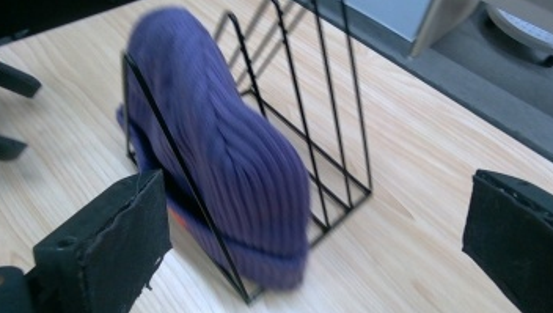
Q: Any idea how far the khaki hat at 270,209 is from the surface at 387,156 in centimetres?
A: not in this picture
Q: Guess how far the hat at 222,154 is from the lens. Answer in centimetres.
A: 17.4
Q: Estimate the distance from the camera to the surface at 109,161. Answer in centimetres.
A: 34.4
